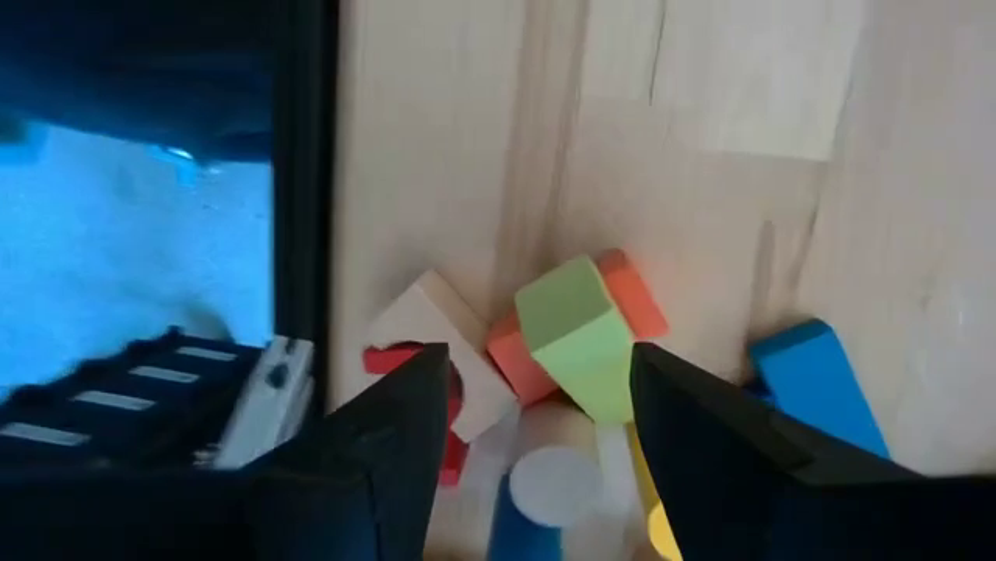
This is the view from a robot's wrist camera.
[INFO] the blue block at (817, 382) left/right of gripper: right
[INFO] end effector to the blue block at (817, 382) axial: 72 millimetres
[INFO] forward gap from the fingertips along the gripper's pointing direction to the light green block at (568, 334): 55 millimetres
[INFO] the light green block at (568, 334) side relative to gripper (left/right): right
[INFO] in-hand camera vertical offset from the tool axis to the blue block at (817, 382): down: 50 millimetres
